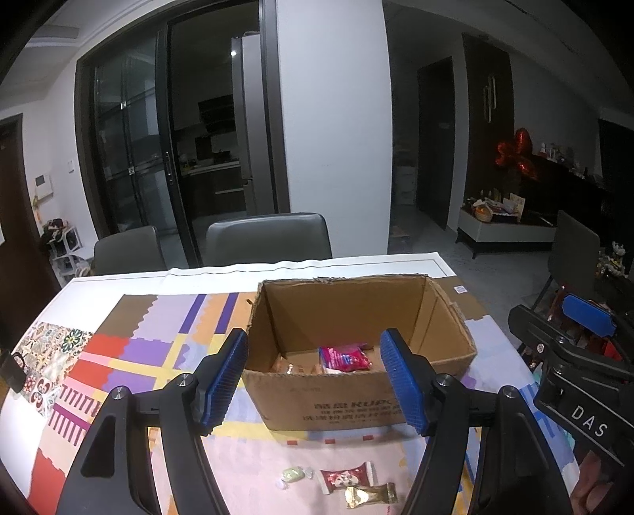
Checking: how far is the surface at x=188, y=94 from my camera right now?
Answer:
roughly 96.3 in
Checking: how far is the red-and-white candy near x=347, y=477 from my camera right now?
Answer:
roughly 7.9 in
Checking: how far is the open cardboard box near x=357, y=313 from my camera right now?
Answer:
roughly 13.4 in
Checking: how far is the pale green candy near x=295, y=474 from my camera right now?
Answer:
roughly 8.4 in
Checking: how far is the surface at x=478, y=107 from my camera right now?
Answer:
roughly 60.6 in
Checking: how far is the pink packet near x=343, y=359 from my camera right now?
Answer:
roughly 13.4 in
